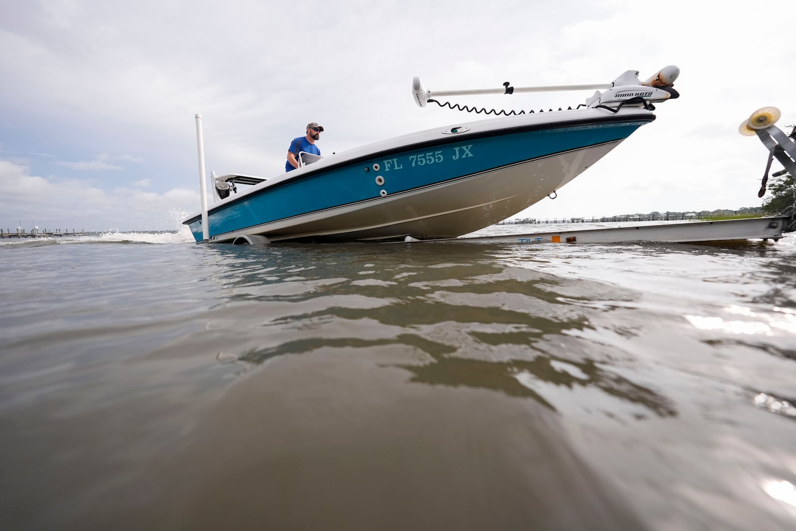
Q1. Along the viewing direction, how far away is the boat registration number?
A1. 3.22 metres.

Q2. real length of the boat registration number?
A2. 0.77 metres.

